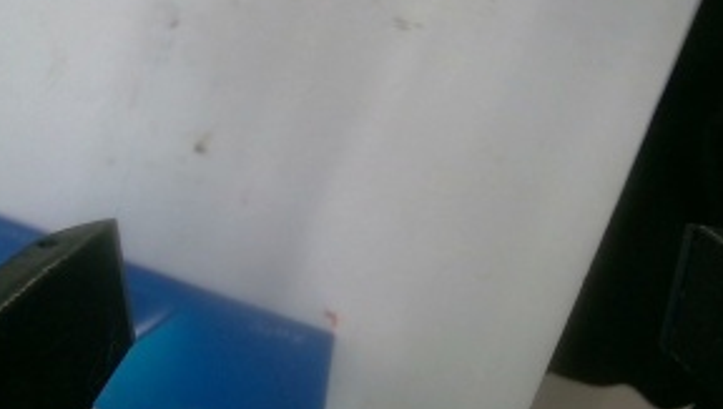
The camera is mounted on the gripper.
(1) distance from camera to the spot at pixel x=387, y=277?
[A] 6.4 in
[B] 1.4 in
[C] 13.6 in
[D] 3.0 in
Solution: [C]
(2) distance from the spot at pixel x=618, y=252 to the spot at pixel x=387, y=277?
[A] 2.1 in
[B] 6.9 in
[C] 3.8 in
Solution: [B]
(3) Is the spot at pixel x=417, y=267 less than 18 in away from where the picture was taken?
[A] No
[B] Yes
Solution: [B]
(4) the spot at pixel x=618, y=252 or the spot at pixel x=292, y=48 nearer to camera
[A] the spot at pixel x=618, y=252
[B] the spot at pixel x=292, y=48
Solution: [B]
(5) How far are the spot at pixel x=365, y=257 and the spot at pixel x=417, y=267 from each other?
[A] 1.3 in
[B] 2.8 in
Solution: [A]
(6) At what distance from the camera does the spot at pixel x=611, y=111 appear?
[A] 13.2 in
[B] 8.6 in
[C] 5.6 in
[D] 20.2 in
Solution: [A]
(7) The spot at pixel x=520, y=337 — depth?
[A] 13.8 in
[B] 50.9 in
[C] 32.9 in
[D] 21.3 in
Solution: [A]
(8) From the camera, how far is the spot at pixel x=365, y=257?
[A] 24.3 in
[B] 13.5 in
[C] 43.8 in
[D] 78.8 in
Solution: [B]
